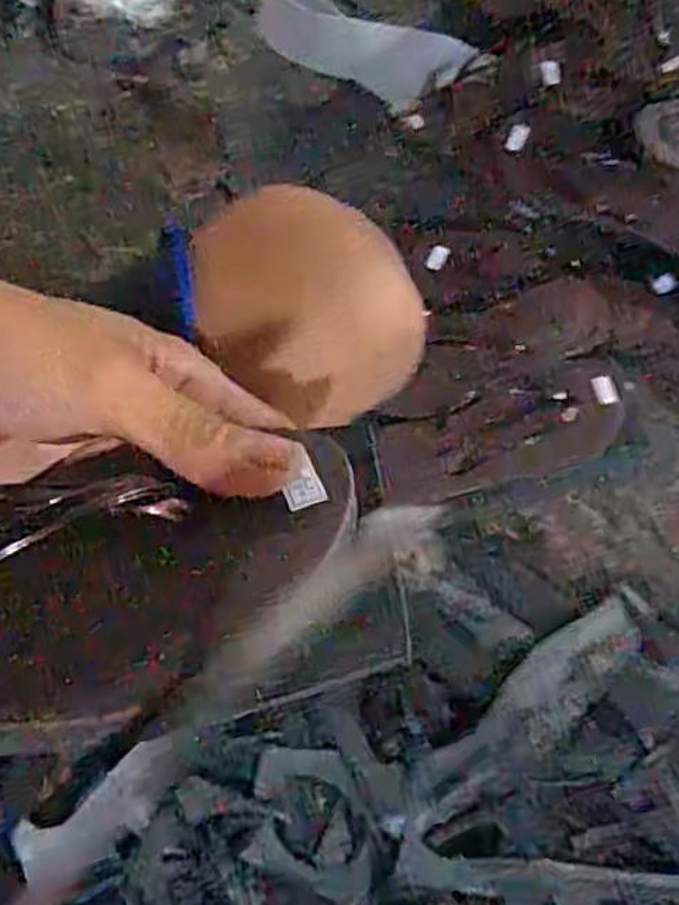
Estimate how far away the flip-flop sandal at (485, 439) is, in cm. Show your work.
Endpoints: (380, 478), (623, 396)
Actual span ≈ 22.1 cm
Span in the image = √((623 − 380)² + (478 − 396)²) = 256 px
Focal length ≈ 810 px
Distance from the camera = focal length × actual span ÷ span in the image = 810 × 22.1 ÷ 256 = 69.9 cm
